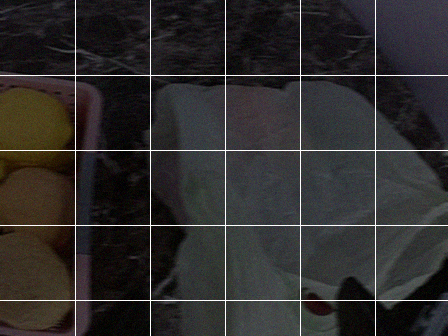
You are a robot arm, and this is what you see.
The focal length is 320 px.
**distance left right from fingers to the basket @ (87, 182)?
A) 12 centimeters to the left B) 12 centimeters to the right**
A) 12 centimeters to the left

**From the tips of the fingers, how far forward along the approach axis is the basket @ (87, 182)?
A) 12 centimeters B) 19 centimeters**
A) 12 centimeters

